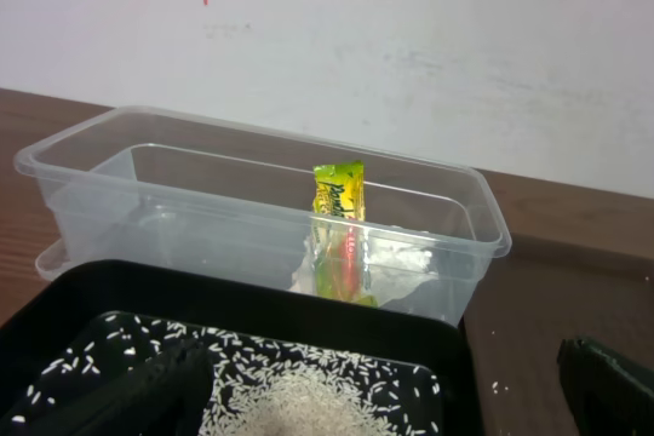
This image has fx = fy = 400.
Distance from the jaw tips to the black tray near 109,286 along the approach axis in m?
about 0.146 m
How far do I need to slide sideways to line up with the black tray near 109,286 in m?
0.185 m left
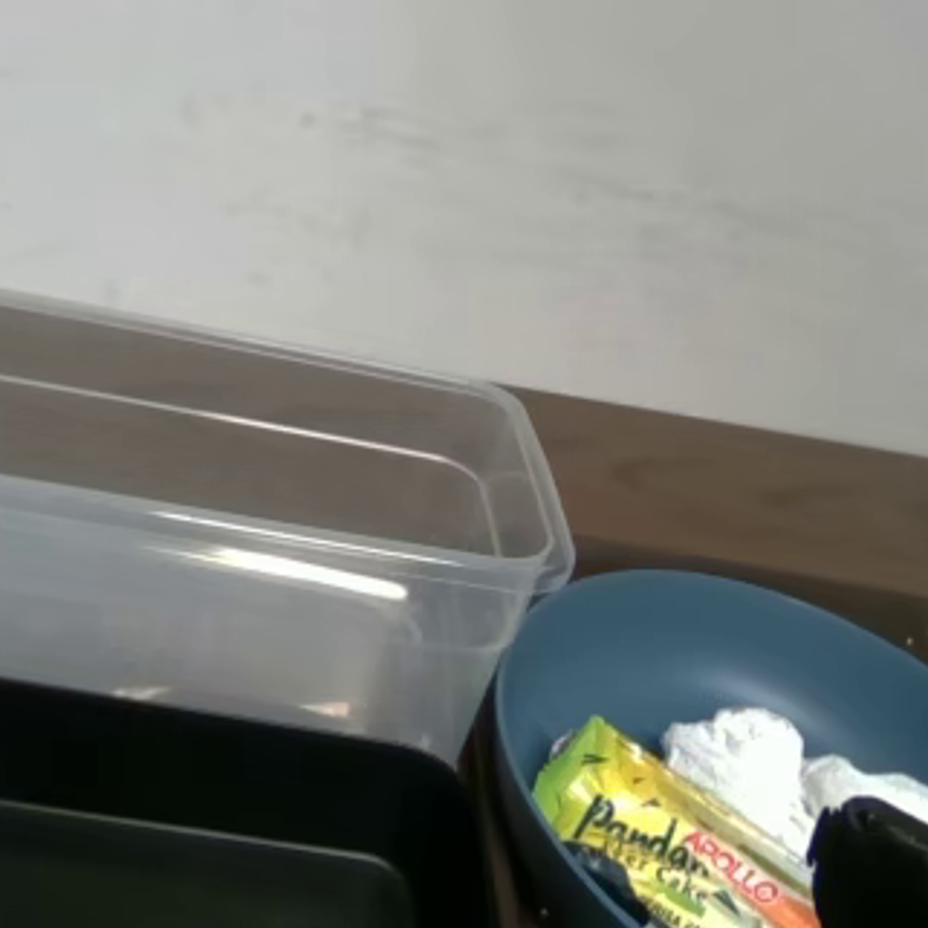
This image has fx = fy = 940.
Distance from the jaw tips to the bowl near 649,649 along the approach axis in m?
about 0.241 m
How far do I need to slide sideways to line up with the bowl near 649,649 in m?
0.105 m right
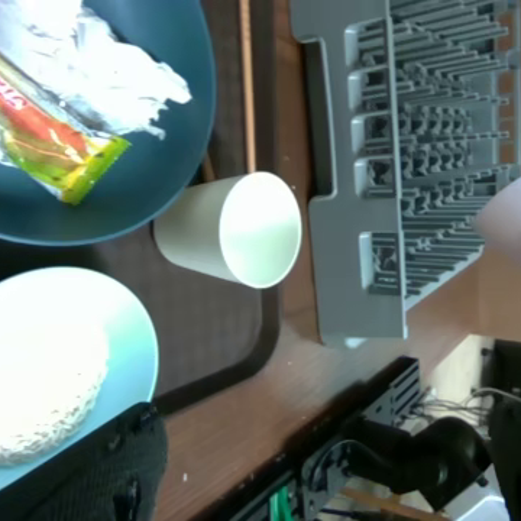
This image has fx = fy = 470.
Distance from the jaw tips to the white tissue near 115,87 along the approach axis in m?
about 0.226 m
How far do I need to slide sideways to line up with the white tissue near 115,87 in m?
0.126 m left
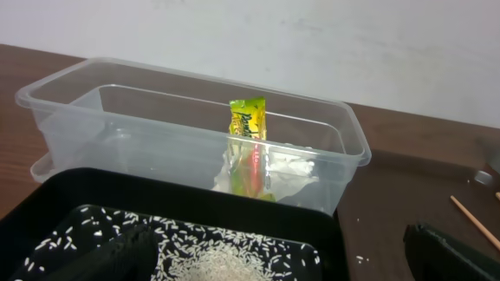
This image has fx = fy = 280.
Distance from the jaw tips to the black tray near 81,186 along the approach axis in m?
about 0.145 m
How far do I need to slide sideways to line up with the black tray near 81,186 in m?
0.186 m left
